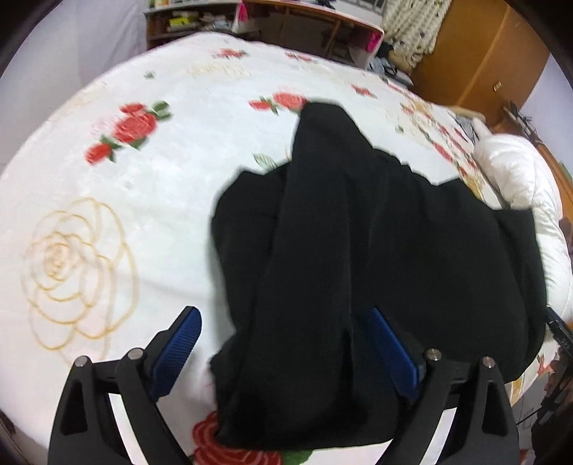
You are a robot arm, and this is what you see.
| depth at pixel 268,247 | 13.5 centimetres |
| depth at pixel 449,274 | 16.6 centimetres |
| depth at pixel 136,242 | 19.7 centimetres |
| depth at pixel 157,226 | 21.1 centimetres |
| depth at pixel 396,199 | 19.1 centimetres |
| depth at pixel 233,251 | 13.8 centimetres |
